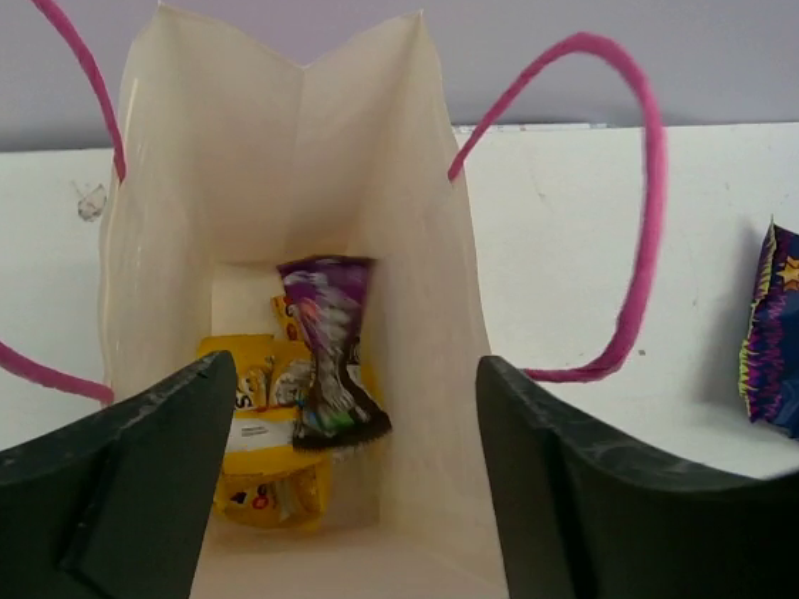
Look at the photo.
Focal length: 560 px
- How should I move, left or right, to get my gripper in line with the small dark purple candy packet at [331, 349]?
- Left
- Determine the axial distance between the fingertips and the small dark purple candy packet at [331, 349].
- 12.5 cm
